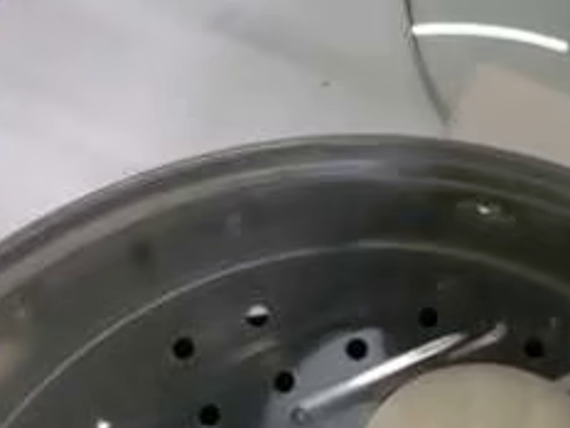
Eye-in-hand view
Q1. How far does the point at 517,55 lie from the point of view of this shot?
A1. It's 17.5 in away.

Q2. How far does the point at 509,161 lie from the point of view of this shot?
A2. It's 7.6 in away.

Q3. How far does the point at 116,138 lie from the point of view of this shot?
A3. It's 18.1 in away.

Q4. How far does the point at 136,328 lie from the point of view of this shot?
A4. It's 10.3 in away.

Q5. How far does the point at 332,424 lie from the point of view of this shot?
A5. It's 9.7 in away.

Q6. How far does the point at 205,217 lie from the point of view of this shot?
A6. It's 8.2 in away.

